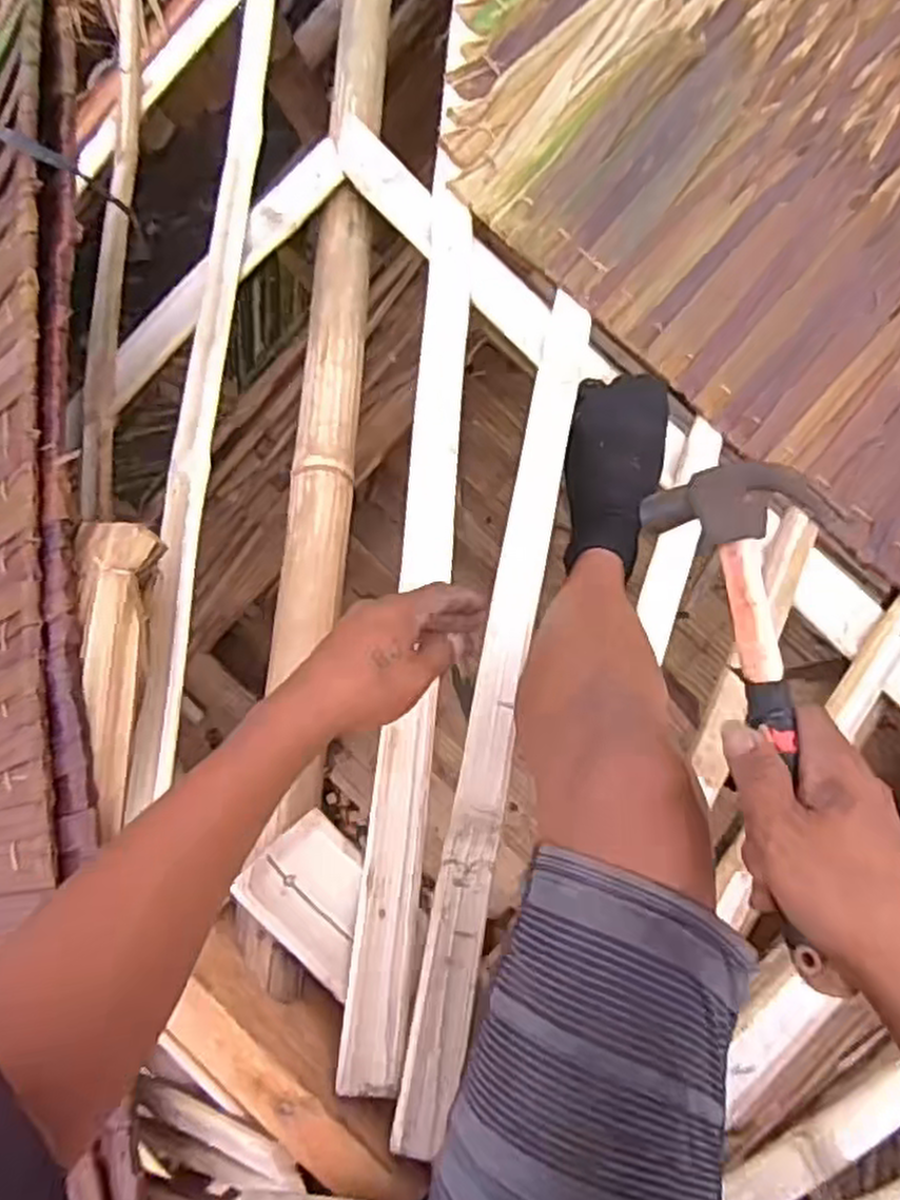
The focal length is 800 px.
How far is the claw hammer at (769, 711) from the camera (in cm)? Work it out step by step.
Edges: (657, 492), (831, 991)
Actual size across the line of sight: about 26.1 cm
Size in pixels = sqrt((831 - 657)^2 + (991 - 492)^2) = 528 px
Depth = focal length * actual size / size in pixels = 800 * 26.1 / 528 = 39.5 cm
